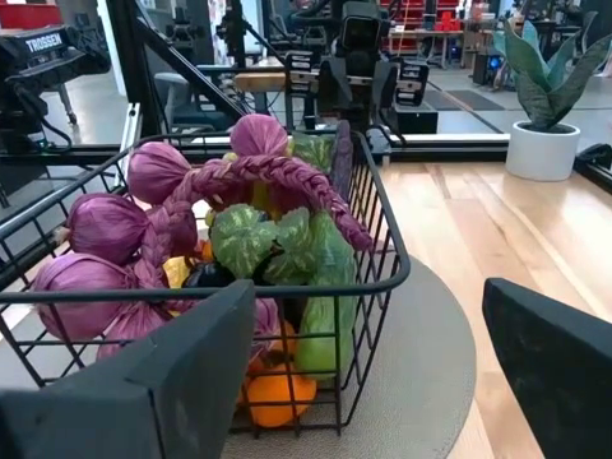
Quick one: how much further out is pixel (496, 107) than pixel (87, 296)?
3.585 meters
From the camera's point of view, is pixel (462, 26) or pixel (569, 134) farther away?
Pixel (462, 26)
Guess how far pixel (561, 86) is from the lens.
0.545 meters
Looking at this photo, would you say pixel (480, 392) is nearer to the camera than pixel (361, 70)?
Yes
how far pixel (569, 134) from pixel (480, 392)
0.479 meters
